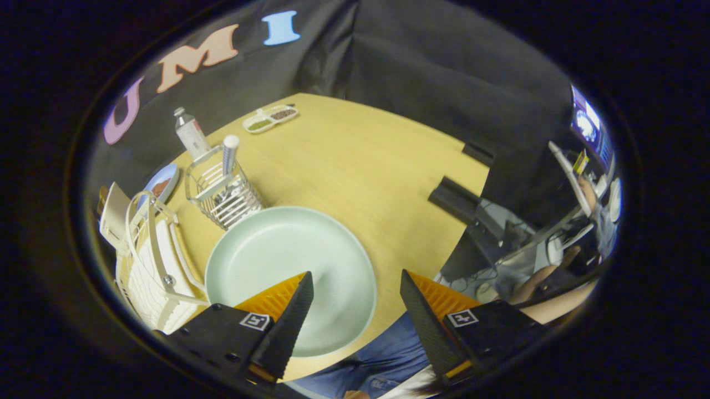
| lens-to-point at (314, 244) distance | 213 mm. |
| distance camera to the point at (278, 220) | 229 mm. |
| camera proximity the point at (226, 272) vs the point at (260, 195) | The point at (226, 272). |
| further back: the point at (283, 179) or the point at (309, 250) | The point at (283, 179). |
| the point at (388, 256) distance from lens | 202 mm. |
